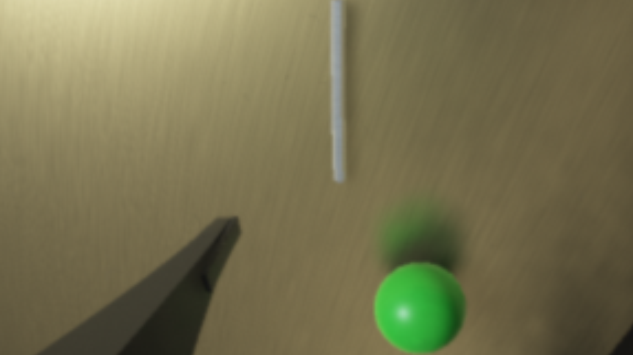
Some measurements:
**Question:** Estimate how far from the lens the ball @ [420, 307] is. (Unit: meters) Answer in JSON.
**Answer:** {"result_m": 0.235}

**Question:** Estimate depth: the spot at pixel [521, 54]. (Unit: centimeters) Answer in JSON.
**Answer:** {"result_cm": 20.7}

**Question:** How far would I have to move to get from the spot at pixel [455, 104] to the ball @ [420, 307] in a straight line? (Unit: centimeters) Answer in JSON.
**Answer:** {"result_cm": 8.7}

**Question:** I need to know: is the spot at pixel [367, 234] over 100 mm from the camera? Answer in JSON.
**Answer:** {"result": true}

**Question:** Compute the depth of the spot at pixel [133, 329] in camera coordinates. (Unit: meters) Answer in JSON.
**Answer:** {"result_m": 0.093}

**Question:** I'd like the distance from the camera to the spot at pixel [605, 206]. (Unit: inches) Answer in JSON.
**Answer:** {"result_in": 9.2}

